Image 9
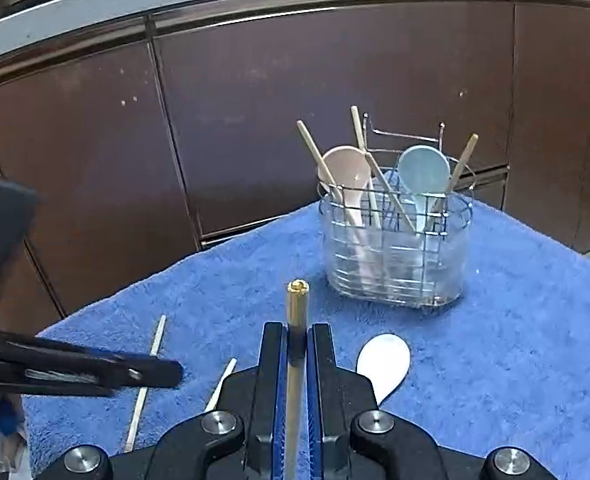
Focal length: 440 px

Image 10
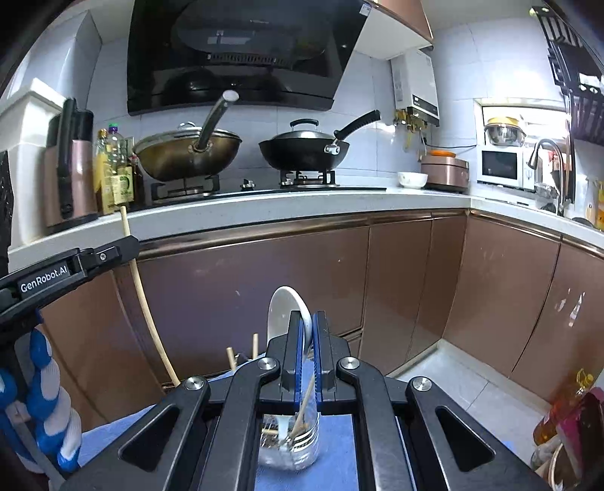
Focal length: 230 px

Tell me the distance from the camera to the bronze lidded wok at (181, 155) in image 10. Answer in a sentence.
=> The depth is 0.476 m.
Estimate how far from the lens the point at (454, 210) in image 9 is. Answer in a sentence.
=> It's about 0.363 m away.
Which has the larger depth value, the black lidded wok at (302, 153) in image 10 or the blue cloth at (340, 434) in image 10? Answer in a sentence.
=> The black lidded wok is deeper.
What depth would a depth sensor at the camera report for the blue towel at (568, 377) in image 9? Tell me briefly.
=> About 0.318 m.
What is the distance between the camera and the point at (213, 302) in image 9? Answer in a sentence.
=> Its depth is about 0.462 m.
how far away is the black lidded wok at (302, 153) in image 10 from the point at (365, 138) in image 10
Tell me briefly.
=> Just about 0.656 m.
